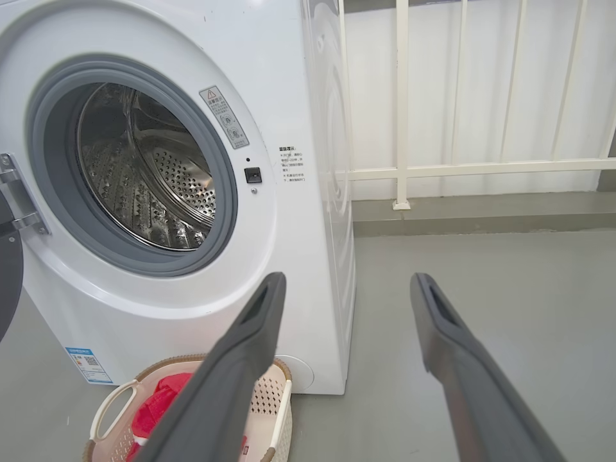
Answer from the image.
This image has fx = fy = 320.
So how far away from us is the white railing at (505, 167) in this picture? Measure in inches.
Its depth is about 43.5 inches.
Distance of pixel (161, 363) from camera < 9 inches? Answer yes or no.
No.
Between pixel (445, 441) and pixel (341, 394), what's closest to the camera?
It's pixel (445, 441).
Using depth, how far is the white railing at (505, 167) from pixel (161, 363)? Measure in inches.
About 48.4 inches apart.
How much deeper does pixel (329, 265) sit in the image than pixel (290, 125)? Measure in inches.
Approximately 3.1 inches.
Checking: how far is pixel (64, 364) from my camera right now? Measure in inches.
Around 32.7 inches.
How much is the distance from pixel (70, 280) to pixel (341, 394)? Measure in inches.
Approximately 21.5 inches.
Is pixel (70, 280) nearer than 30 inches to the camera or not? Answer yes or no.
Yes.
